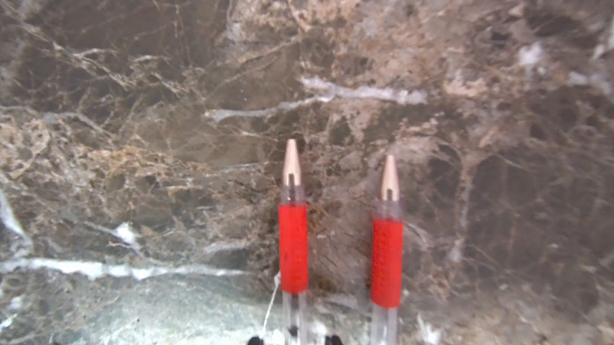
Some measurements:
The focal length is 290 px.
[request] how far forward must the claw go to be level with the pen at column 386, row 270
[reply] 0.015m
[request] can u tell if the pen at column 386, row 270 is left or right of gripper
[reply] right
